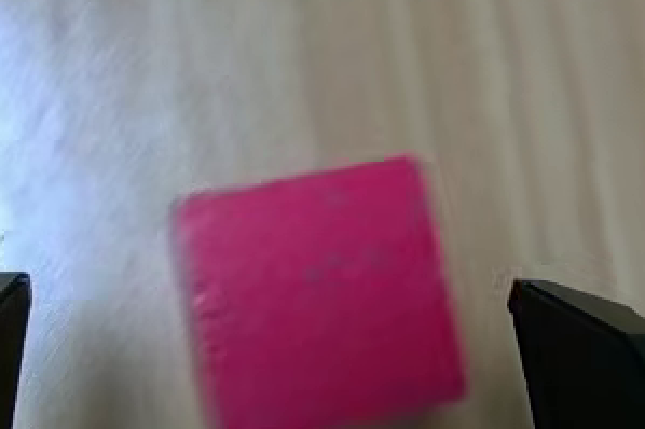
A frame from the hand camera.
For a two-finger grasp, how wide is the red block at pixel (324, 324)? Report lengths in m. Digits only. 0.037
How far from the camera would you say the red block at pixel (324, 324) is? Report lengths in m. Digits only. 0.122
